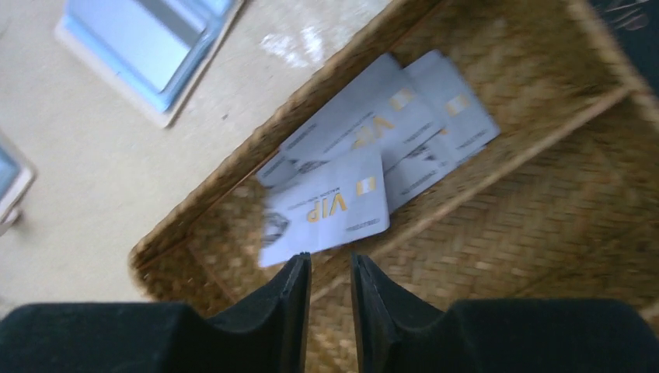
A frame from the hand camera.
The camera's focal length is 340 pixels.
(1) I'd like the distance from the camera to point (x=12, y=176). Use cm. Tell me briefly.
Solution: Looks like 27.8cm.
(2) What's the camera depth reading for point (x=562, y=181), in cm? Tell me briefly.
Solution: Roughly 19.1cm.
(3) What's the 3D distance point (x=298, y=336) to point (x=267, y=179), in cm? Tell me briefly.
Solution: 13.5cm or so.
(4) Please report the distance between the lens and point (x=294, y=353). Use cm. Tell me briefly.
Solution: About 9.6cm from the camera.
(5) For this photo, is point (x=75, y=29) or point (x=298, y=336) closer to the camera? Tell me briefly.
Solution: point (x=298, y=336)
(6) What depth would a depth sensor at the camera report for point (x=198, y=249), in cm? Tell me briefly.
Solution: Point (x=198, y=249) sits about 24.9cm away.
